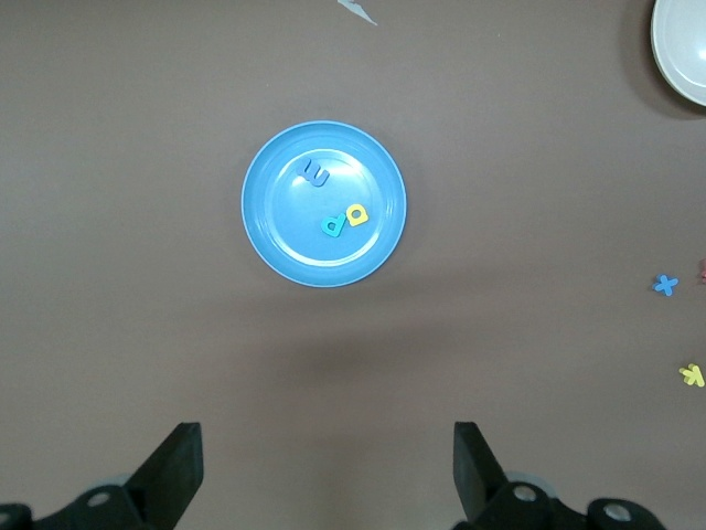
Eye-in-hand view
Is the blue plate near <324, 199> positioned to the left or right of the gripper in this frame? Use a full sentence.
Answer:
In the photo, the blue plate near <324, 199> is found to the left of the gripper.
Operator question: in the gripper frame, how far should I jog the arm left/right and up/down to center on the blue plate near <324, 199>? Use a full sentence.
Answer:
It's 3.0 centimetres to the left and 11.7 centimetres up in the gripper's frame.
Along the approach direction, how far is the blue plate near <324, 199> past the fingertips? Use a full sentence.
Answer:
In the gripper's forward direction, the gap from the tips to the blue plate near <324, 199> measures 37.8 centimetres.
